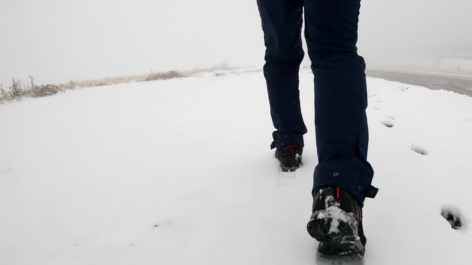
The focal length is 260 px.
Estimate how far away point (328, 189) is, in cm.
48.0
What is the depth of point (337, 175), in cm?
48.0
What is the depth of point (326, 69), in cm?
55.0
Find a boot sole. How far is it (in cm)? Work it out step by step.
Pixel: (336, 237)
Edges: (308, 222), (365, 251)
Apparent size = sqrt((365 - 308)^2 + (251 - 222)^2) = 64 px
Actual size: about 10.9 cm
Distance from the camera = focal length * actual size / apparent size = 260 * 10.9 / 64 = 44.3 cm
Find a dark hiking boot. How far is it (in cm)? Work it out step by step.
Pixel: (337, 222)
Edges: (323, 186), (349, 255)
Apparent size = sqrt((349 - 323)^2 + (255 - 186)^2) = 74 px
Actual size: about 12.7 cm
Distance from the camera = focal length * actual size / apparent size = 260 * 12.7 / 74 = 44.6 cm
